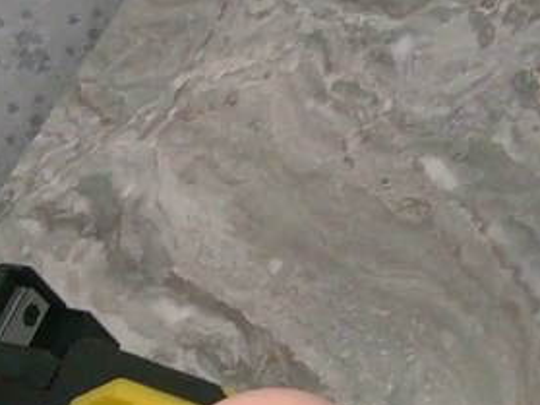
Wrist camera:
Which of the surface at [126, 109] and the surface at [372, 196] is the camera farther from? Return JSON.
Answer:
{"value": "surface at [126, 109]"}
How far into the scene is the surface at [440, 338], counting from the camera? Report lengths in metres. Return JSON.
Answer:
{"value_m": 0.391}
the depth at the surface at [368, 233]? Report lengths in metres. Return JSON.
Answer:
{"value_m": 0.449}
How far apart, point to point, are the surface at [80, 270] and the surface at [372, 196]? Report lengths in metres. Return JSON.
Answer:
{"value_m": 0.245}
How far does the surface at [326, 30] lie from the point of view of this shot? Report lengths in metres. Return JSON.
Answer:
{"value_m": 0.564}
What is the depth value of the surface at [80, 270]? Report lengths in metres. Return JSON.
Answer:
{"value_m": 0.578}
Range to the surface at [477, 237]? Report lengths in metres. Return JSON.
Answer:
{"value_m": 0.410}
